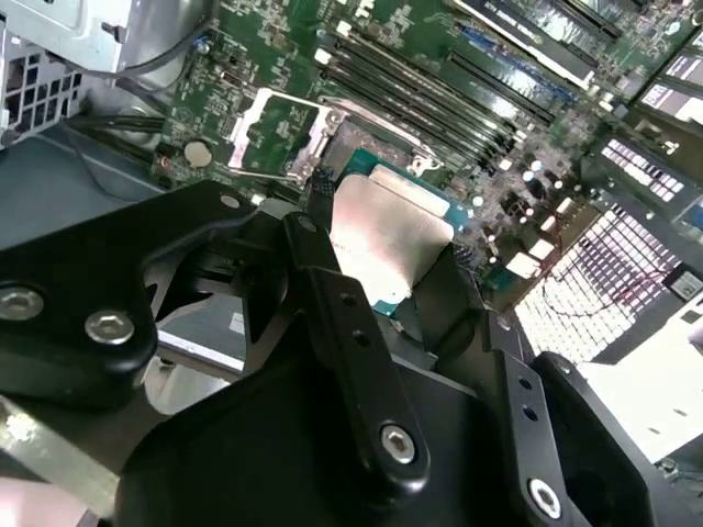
In camera coordinates, the spot at pixel [639, 201] has a depth of 11.1 in.
The spot at pixel [594, 402] lies at roughly 3.9 in from the camera.
The spot at pixel [626, 494] lies at roughly 3.2 in from the camera.
From the viewpoint of this photo, the spot at pixel [454, 407] is 3.3 in away.
The estimated depth of the spot at pixel [662, 153] from the camera is 10.2 in.
Comparing how far the spot at pixel [360, 267] and the spot at pixel [208, 155] are from the camera, the nearer is the spot at pixel [360, 267].
